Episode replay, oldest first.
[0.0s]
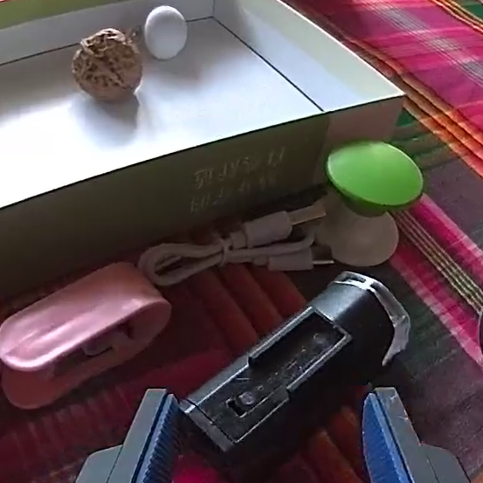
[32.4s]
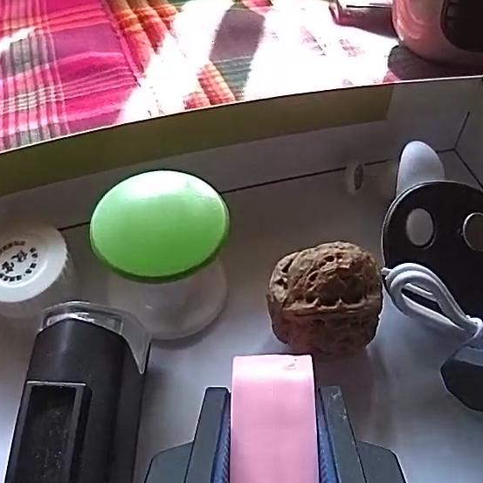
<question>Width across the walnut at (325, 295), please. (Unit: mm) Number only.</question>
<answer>28</answer>
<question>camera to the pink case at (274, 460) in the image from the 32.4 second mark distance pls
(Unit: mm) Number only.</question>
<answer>99</answer>
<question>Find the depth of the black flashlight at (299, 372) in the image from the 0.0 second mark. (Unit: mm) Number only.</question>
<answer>128</answer>
